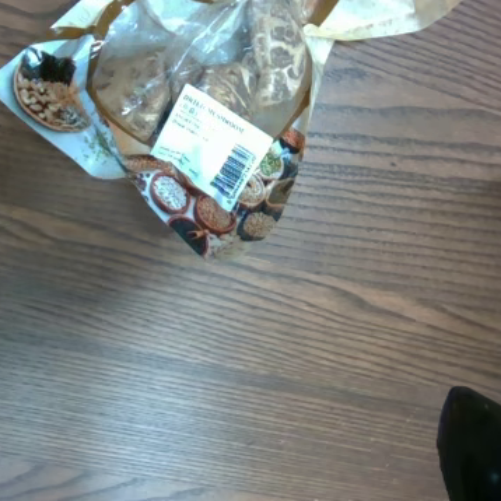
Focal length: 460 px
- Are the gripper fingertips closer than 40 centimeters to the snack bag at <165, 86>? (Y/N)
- Y
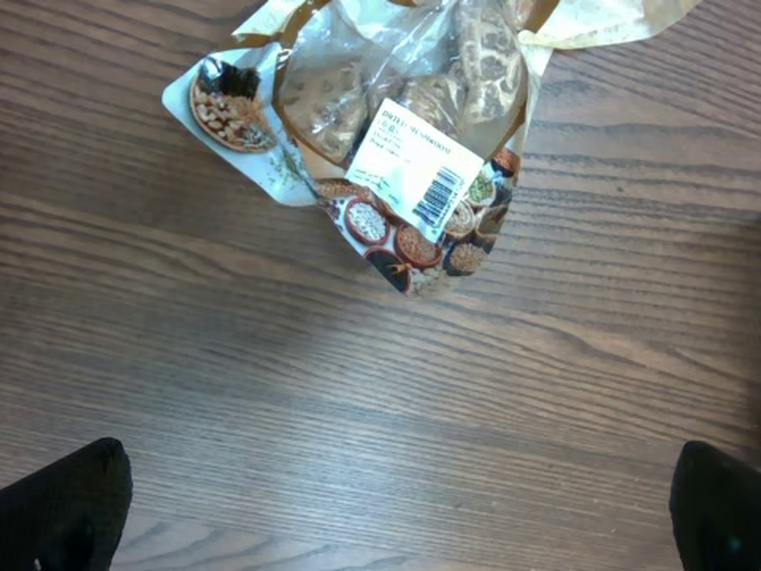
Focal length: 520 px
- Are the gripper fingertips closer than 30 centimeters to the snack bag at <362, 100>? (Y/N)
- Y
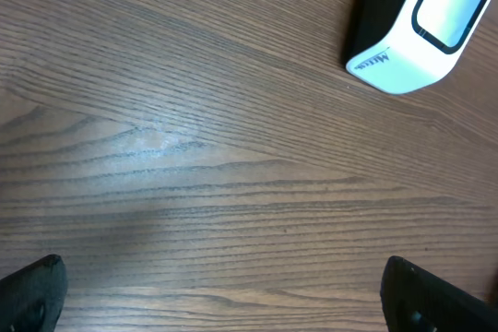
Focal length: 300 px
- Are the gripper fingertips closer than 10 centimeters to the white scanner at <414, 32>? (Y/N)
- N
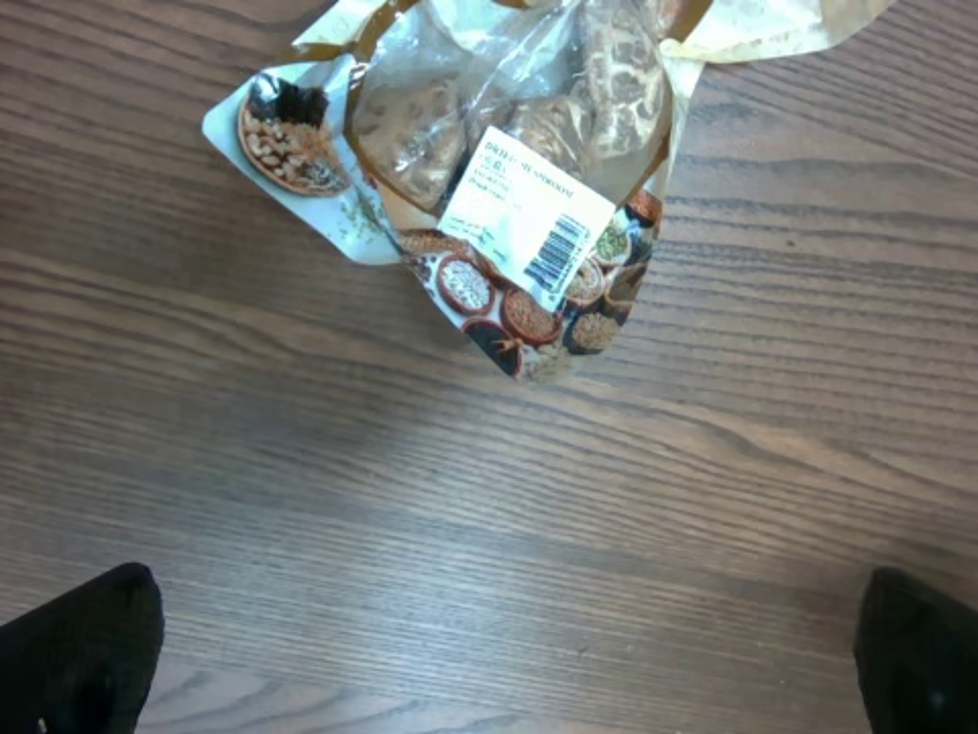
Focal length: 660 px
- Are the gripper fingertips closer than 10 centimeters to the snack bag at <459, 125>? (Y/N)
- N
